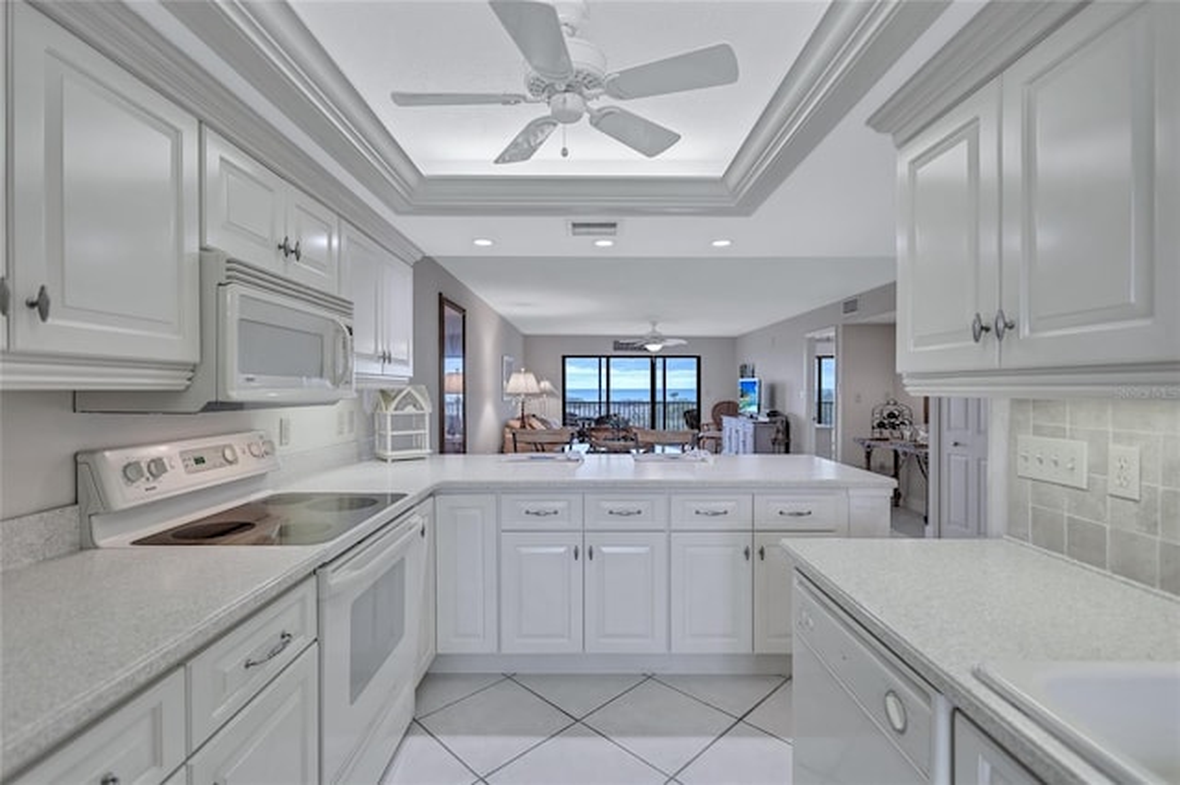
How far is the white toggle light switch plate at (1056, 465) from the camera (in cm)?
138.6
